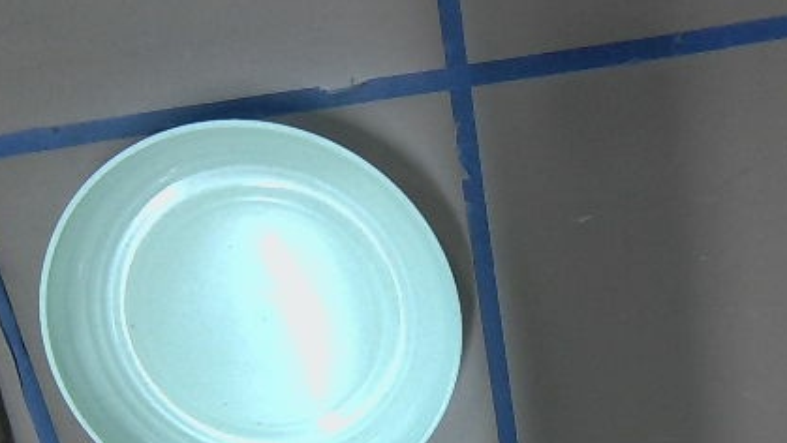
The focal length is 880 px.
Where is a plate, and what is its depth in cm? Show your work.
Position in the image: (252, 335)
Endpoints: (58, 222), (442, 414)
Size in the image = √((442 - 58)² + (414 - 222)²) = 429 px
Real size ≈ 19.5 cm
Distance from the camera = focal length × real size / size in the image = 880 × 19.5 / 429 = 40.0 cm
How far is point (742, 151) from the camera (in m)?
0.411
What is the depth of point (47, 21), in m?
0.386
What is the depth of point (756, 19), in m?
0.390
